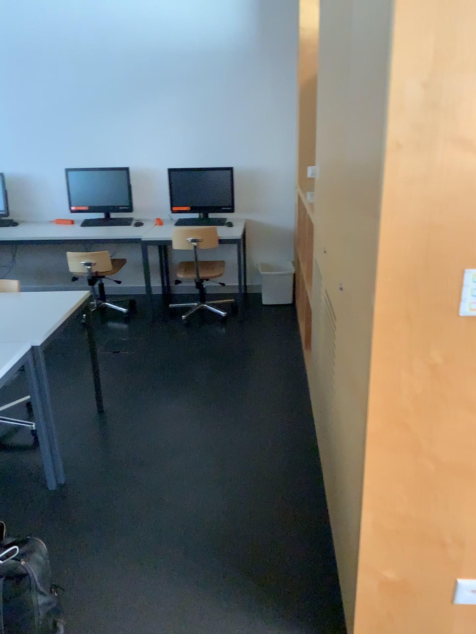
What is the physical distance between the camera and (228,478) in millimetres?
2447

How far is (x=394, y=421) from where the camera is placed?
1320 millimetres

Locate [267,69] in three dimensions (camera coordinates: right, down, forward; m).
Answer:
(0.26, -2.06, 4.49)

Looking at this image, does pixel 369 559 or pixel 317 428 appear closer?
pixel 369 559

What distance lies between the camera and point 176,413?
3.01 m

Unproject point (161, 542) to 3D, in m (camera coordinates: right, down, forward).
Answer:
(-0.30, 0.92, 2.07)

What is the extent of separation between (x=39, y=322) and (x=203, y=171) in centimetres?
264

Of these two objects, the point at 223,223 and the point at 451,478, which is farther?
the point at 223,223

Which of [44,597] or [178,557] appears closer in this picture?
[44,597]

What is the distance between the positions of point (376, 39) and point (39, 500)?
2197 millimetres

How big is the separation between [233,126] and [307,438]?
303cm

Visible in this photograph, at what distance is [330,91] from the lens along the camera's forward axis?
75.5 inches

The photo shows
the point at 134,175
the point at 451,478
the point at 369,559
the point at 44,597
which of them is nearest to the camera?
the point at 451,478

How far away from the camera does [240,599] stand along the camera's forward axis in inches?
71.5

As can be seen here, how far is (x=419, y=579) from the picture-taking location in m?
1.49

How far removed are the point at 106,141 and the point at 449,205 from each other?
165 inches

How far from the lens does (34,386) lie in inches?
99.2

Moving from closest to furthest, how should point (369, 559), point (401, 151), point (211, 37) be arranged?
point (401, 151), point (369, 559), point (211, 37)

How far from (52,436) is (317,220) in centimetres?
158

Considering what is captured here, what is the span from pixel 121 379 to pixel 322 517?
1.74 meters

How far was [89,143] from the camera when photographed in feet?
15.6

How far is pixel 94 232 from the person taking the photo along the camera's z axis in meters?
4.37

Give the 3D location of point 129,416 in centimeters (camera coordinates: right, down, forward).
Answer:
(-62, 61, 299)
